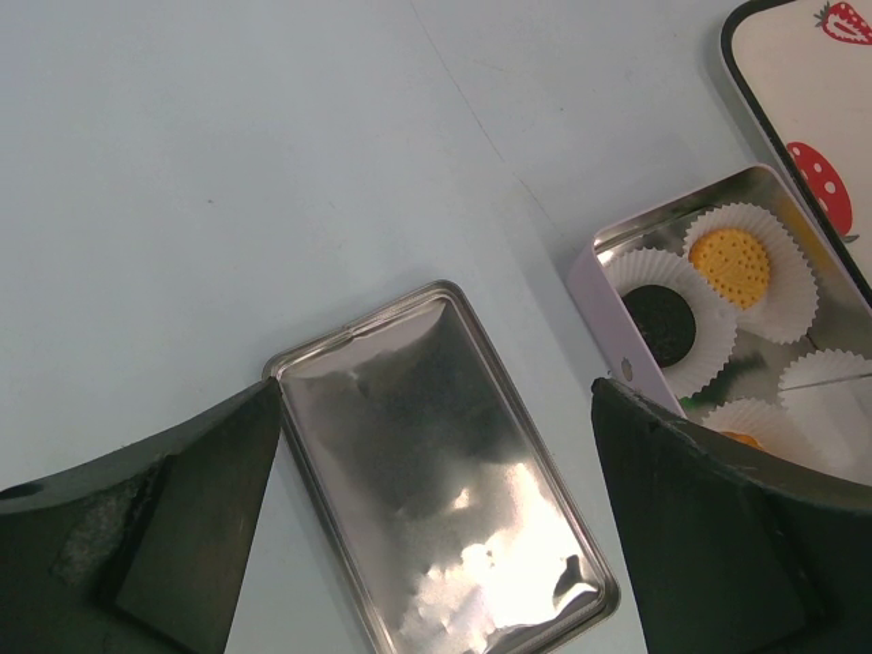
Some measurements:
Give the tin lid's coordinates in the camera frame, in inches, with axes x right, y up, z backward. [0.2, -3.0, -10.9]
